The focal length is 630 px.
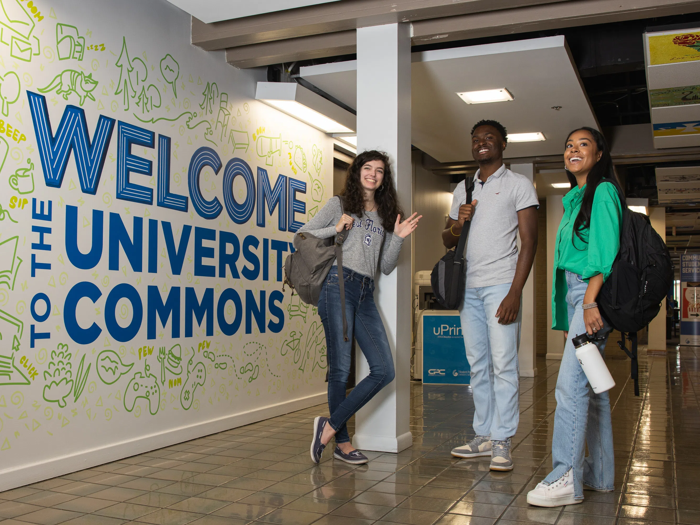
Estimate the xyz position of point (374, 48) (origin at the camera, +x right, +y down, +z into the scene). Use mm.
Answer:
(152, -1326, 3894)

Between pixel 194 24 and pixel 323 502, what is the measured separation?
3174 millimetres

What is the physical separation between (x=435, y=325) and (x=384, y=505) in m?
4.48

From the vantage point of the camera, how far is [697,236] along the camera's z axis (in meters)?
17.1

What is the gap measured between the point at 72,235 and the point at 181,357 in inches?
43.4

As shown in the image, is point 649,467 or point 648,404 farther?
point 648,404

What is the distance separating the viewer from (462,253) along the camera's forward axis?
331 centimetres

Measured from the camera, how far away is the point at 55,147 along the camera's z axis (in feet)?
10.4

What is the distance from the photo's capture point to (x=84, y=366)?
3.30 metres

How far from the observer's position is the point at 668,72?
15.8 feet

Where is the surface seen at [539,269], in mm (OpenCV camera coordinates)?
(3345, 125, 11040)

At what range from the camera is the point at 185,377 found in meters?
4.02

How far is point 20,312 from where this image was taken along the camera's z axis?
2.99m

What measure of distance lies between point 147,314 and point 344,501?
5.64ft

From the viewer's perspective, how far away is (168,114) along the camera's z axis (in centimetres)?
396

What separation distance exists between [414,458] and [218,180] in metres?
2.27

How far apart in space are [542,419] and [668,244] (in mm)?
16571

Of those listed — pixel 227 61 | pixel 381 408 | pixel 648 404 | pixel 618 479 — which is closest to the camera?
pixel 618 479

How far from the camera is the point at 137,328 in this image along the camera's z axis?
3647mm

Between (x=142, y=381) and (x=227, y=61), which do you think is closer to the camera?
(x=142, y=381)

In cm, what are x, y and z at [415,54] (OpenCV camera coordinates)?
(47, -149, 451)

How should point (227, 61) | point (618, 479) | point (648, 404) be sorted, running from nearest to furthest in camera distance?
point (618, 479), point (227, 61), point (648, 404)

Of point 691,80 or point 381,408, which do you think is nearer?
point 381,408
